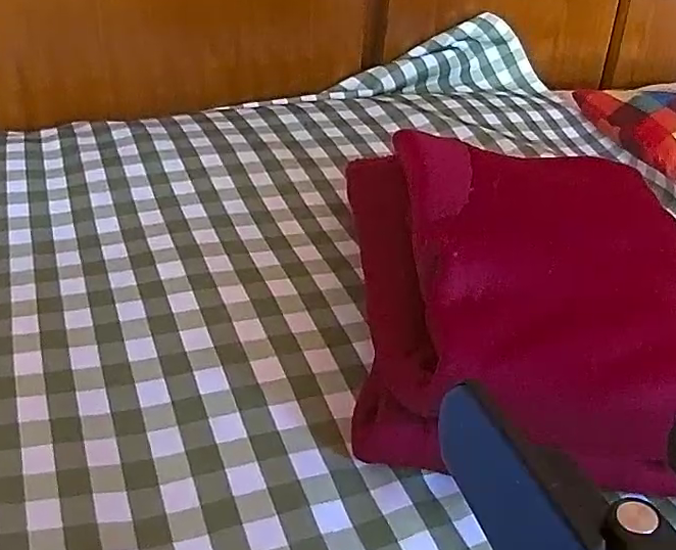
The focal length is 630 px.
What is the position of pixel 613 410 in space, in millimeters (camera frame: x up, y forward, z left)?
(-63, 264, -129)

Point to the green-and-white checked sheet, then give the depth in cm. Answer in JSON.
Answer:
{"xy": [3, 306], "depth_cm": 32.9}

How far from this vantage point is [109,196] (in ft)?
1.413

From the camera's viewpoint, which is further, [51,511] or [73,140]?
[73,140]

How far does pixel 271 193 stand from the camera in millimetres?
467

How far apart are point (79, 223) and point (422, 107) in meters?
0.374

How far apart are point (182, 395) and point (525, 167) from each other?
24.9cm

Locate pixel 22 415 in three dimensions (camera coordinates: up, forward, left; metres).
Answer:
(-0.074, 0.277, 0.152)

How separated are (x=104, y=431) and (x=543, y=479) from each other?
24.8cm

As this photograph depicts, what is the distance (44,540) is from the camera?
0.753 ft

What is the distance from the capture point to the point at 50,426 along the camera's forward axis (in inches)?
10.87

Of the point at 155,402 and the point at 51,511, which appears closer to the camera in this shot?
the point at 51,511

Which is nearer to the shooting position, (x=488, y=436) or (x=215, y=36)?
(x=488, y=436)

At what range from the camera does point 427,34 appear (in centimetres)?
67.4

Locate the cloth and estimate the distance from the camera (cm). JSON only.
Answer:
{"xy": [544, 306], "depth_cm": 29.6}

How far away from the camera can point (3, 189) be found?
0.416 metres

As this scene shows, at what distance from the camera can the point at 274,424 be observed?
0.307 m

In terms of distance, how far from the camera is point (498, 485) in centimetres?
9.3

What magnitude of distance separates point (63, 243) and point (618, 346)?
0.337 m
